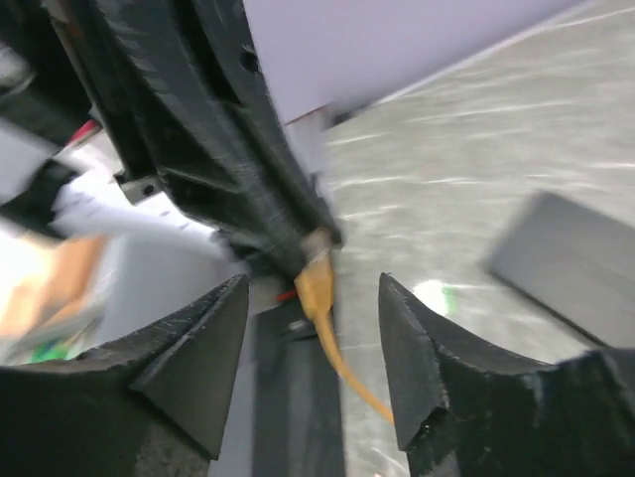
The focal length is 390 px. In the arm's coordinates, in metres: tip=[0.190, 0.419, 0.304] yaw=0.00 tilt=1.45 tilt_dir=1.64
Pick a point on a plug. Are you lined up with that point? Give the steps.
Plug: at (316, 280)
Spot straight below the gripper: (474, 398)
Offset right in the picture ~ -0.006 m
Offset up in the picture ~ 0.009 m
Picture right, in the arm's axes = (cos(yaw), sin(yaw)) = (cos(0.00), sin(0.00)) = (1.000, 0.000)
Picture up, in the arm's axes = (-sin(yaw), cos(yaw)) = (0.000, 1.000)
Move = offset right * picture right + offset up * picture up = -0.006 * (1.000, 0.000) + 0.009 * (0.000, 1.000) = (-0.006, 0.009) m
Target = tip + move = (0.190, 0.419) + (-0.006, 0.009) = (0.184, 0.428) m
Length of the move = sqrt((-0.006)**2 + 0.009**2) = 0.011 m
Lined up (within 0.02 m)? 0.011 < 0.02, so yes
